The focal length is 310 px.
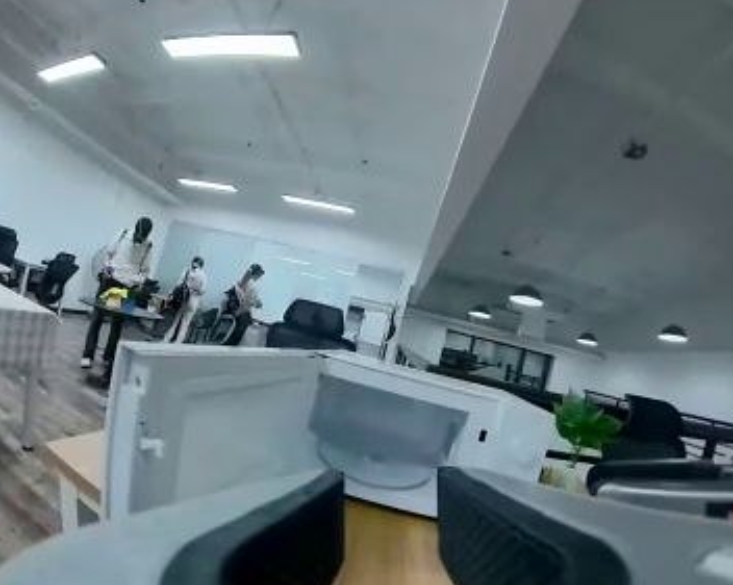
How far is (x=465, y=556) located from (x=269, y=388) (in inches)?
14.18

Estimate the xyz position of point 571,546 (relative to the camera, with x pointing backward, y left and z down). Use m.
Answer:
(-0.046, -0.043, 0.054)

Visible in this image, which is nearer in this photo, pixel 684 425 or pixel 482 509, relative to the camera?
pixel 482 509

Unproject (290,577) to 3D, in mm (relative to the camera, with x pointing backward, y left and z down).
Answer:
(-72, 25, 84)

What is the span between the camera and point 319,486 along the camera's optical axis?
0.095 meters

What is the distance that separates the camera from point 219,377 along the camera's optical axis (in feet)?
0.967

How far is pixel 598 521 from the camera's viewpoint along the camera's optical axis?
50mm

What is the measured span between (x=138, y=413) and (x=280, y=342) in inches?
59.39

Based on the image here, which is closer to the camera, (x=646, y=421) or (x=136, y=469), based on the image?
(x=136, y=469)

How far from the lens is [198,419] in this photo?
10.78 inches

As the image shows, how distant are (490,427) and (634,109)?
2.424 m

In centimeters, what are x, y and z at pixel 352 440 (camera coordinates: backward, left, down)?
(-63.8, 3.3, 32.0)

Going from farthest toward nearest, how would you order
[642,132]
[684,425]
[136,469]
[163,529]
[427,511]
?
[642,132] > [684,425] > [427,511] > [136,469] > [163,529]

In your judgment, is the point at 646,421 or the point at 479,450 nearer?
the point at 479,450

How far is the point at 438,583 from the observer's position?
0.310 m

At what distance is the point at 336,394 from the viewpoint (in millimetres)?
616

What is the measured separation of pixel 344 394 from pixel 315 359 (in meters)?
0.136

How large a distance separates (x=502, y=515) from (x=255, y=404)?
1.193 ft

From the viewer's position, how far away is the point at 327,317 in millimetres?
1763

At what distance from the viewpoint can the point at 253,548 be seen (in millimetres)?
62

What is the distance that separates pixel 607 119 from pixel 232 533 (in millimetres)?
2726

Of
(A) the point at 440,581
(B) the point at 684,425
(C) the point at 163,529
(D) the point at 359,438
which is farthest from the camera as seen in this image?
(B) the point at 684,425

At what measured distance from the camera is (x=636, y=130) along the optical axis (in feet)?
5.515
